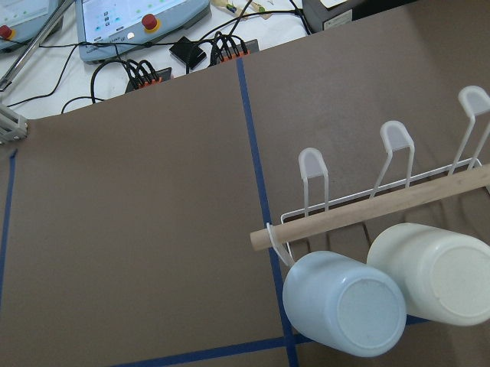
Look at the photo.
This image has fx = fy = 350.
Query: How wide do my fingers need to spread to hold the cup located at [341, 302]? (Unit: metres)
Result: To grasp the cup located at [341, 302], the gripper must open about 0.06m.
